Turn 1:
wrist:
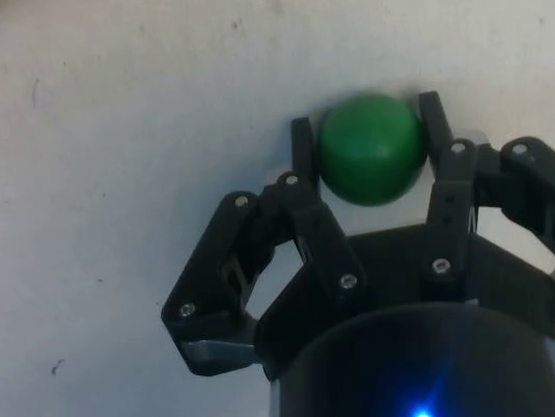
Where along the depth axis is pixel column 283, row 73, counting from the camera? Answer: 9.8 inches or so.
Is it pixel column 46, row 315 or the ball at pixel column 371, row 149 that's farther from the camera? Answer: It would be pixel column 46, row 315.
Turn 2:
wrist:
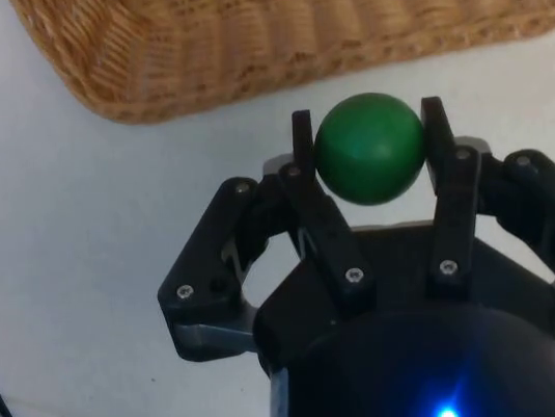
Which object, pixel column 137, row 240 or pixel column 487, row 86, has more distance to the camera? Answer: Pixel column 137, row 240.
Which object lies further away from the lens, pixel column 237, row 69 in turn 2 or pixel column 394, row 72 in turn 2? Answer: It would be pixel column 394, row 72 in turn 2.
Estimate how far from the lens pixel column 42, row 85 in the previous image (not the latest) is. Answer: 9.7 inches.
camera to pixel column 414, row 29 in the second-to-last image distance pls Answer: Roughly 9.4 inches.
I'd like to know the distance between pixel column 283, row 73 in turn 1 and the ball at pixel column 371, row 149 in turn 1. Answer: It's about 1.9 inches.
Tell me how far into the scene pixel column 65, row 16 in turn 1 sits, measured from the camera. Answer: Close to 9.0 inches.
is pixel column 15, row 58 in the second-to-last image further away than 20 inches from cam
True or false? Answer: false
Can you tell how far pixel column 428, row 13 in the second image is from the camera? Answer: Approximately 12.7 inches.
